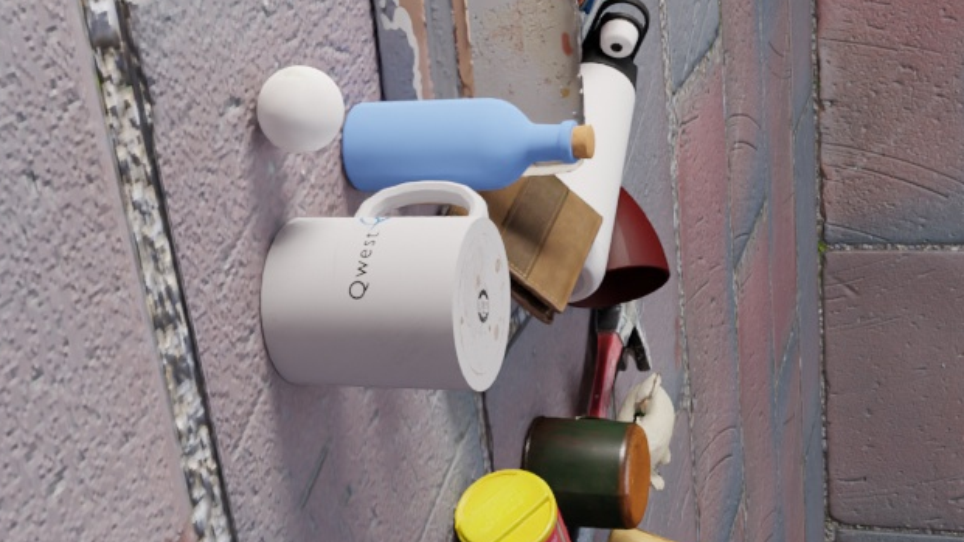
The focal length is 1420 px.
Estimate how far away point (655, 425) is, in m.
1.162
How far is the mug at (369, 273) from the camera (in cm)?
70.3
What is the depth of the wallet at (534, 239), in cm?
93.3
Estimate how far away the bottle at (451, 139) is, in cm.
74.8
